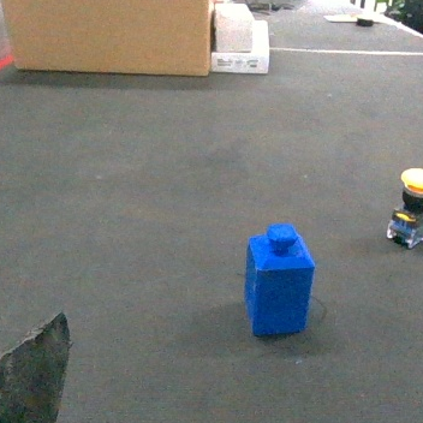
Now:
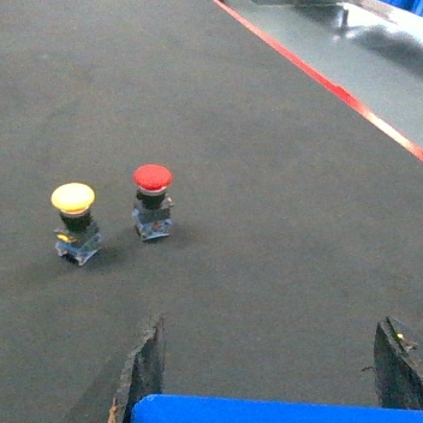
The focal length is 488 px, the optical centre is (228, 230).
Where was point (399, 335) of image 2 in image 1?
on the gripper
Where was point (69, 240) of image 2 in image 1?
[408, 219]
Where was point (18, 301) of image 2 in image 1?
[358, 264]
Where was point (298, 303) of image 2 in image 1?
out of view
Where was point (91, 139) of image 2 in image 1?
[389, 157]
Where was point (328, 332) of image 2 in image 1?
out of view
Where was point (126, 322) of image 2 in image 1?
out of view
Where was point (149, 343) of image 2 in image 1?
on the gripper
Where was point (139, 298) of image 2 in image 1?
out of view
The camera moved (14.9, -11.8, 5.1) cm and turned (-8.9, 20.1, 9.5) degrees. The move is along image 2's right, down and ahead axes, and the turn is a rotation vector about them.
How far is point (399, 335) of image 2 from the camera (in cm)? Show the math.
Same point in image 1: it moves with the camera, so can't triangulate
Depth by eye: about 9.3 cm
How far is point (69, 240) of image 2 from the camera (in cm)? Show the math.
Same point in image 1: (408, 219)
Lens distortion: small
Corrected for the turn = (408, 219) rotated by (8.9, -20.1, -9.5) degrees = (221, 130)
Shift in x = 221 - 69 = 152 px
Pixels from centre = 221 - 228 = -7 px
Depth = (focal length * move right - pixels from centre * move ahead) / shift = (488 * 14.9 - (-7) * 5.1) / 152 = (7271.2 - (-35.7)) / 152 = 7306.9 / 152 = 48.1 cm
